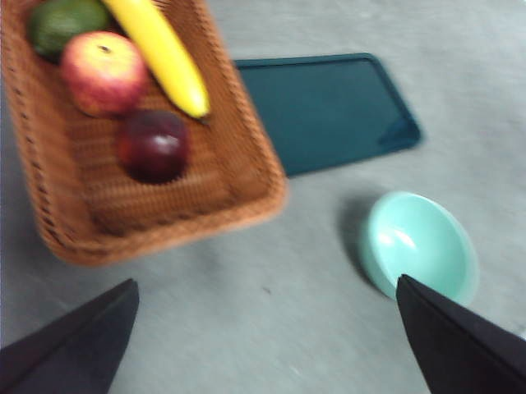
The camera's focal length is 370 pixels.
Estimate depth: the red-orange apple at pixel <102, 71>.
[1] 30.9 cm
[2] 44.2 cm
[1]
What is the depth value of the yellow banana at pixel <160, 51>?
[1] 18.4 cm
[2] 36.4 cm
[2]
In the real world, how wide is the red-orange apple at pixel <102, 71>?
[1] 6.6 cm
[2] 11.6 cm
[1]
